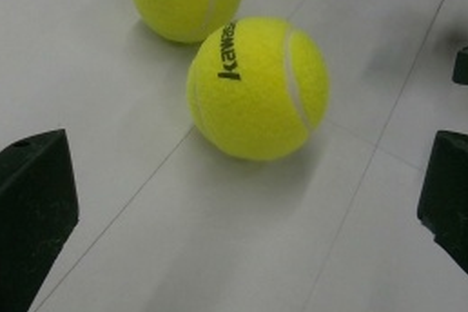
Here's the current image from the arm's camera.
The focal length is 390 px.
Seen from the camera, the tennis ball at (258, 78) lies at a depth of 157 mm.
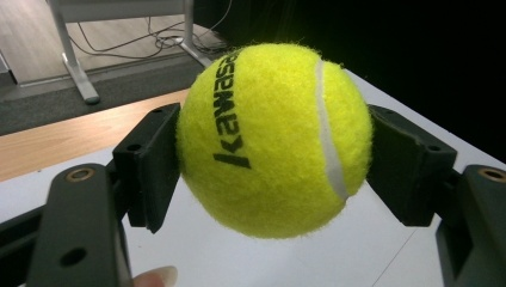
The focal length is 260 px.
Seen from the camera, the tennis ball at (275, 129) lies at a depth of 73 mm.
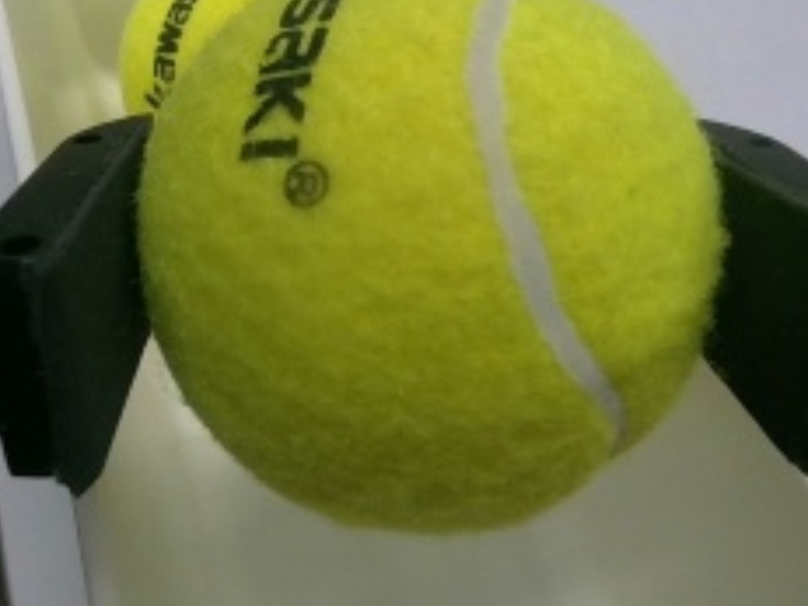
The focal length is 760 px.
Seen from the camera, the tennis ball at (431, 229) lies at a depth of 72 mm.
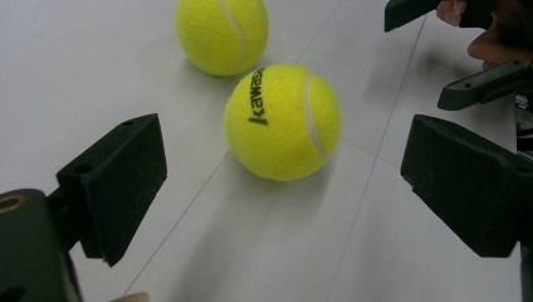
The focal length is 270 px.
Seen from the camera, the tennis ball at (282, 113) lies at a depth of 127 mm.
